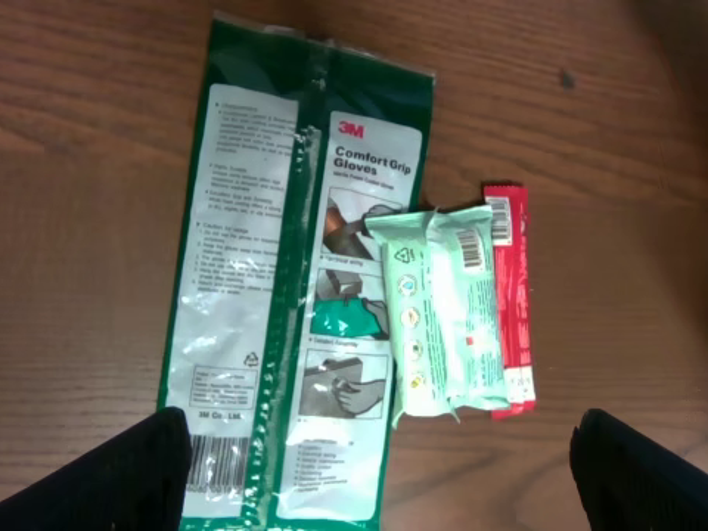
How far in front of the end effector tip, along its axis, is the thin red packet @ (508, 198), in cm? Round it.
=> The thin red packet @ (508, 198) is 24 centimeters ahead.
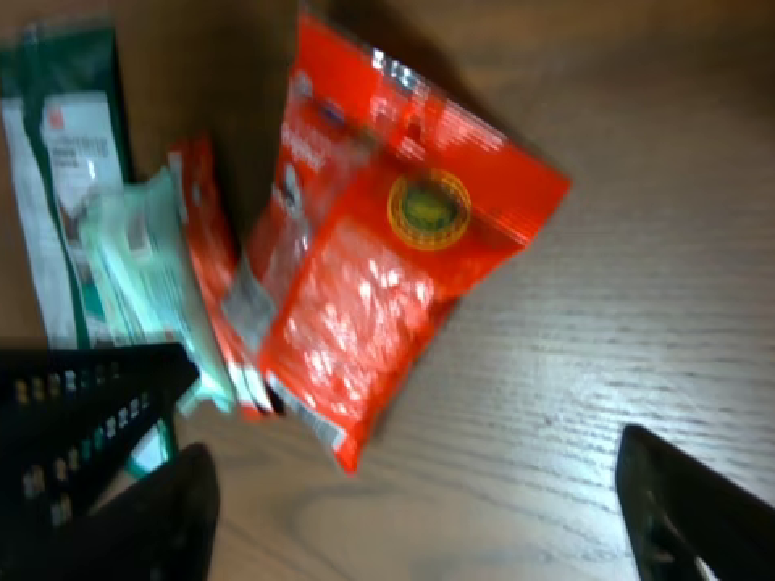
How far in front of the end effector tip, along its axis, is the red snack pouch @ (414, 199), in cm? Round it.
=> The red snack pouch @ (414, 199) is 11 centimeters ahead.
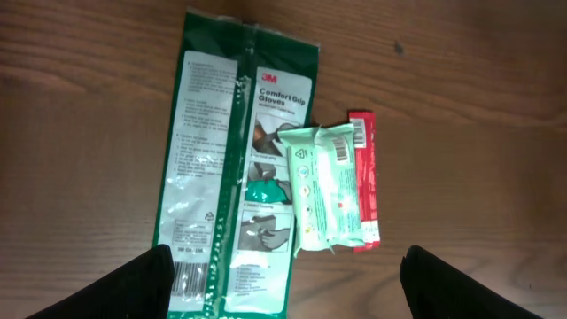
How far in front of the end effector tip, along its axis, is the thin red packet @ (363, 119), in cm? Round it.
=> The thin red packet @ (363, 119) is 24 centimeters ahead.
